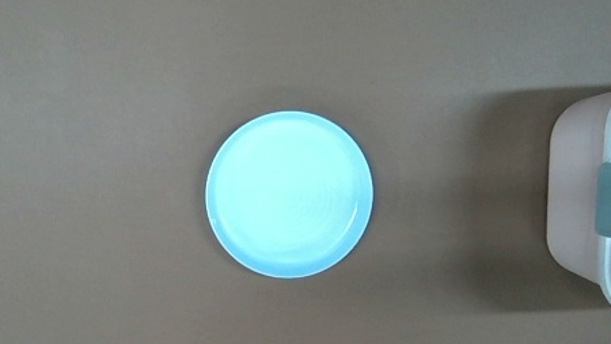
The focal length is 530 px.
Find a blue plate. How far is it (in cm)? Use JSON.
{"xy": [288, 185], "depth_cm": 59.5}
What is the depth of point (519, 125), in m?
0.591
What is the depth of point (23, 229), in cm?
61.1
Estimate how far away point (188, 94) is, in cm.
58.9
